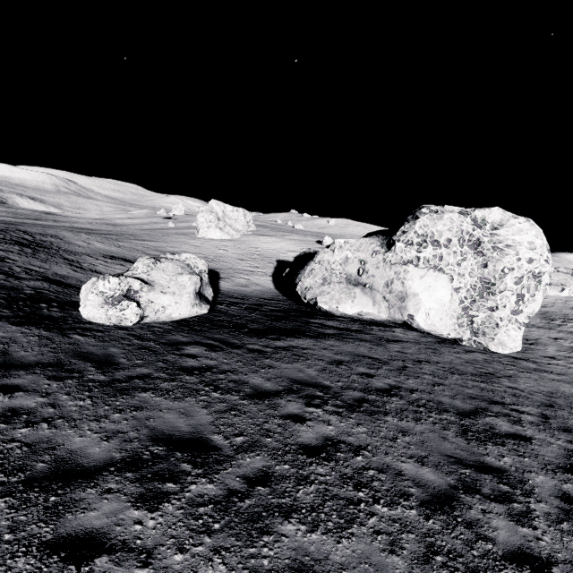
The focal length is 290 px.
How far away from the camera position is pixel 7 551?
3.03 meters

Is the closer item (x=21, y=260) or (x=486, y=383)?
(x=486, y=383)

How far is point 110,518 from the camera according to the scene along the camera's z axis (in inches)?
140

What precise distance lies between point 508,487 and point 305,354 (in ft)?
21.7

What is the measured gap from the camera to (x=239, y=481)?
4.47 m

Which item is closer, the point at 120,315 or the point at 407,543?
the point at 407,543

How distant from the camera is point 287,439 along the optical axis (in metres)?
5.71

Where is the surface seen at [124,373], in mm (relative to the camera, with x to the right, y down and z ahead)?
(-4019, 2159, 7086)

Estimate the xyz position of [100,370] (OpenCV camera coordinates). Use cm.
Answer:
(-457, 206, 705)

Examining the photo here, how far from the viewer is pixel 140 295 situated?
1088 centimetres

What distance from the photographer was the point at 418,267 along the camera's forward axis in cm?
1510

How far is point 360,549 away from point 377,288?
553 inches

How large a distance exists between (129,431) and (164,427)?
0.58 metres

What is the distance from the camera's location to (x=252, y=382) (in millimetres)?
7832

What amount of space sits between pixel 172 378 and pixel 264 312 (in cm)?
1062

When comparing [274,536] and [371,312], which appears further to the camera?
[371,312]

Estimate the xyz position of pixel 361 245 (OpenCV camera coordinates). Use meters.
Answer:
(4.78, -2.60, 18.31)

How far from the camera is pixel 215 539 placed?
354 cm

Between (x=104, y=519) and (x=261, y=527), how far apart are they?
77.2 inches

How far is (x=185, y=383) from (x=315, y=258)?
15271mm

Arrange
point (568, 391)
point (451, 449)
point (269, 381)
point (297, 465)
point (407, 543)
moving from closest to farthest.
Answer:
point (407, 543), point (297, 465), point (451, 449), point (269, 381), point (568, 391)

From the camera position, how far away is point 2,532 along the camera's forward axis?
3.19 m

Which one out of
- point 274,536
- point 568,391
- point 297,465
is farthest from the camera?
point 568,391
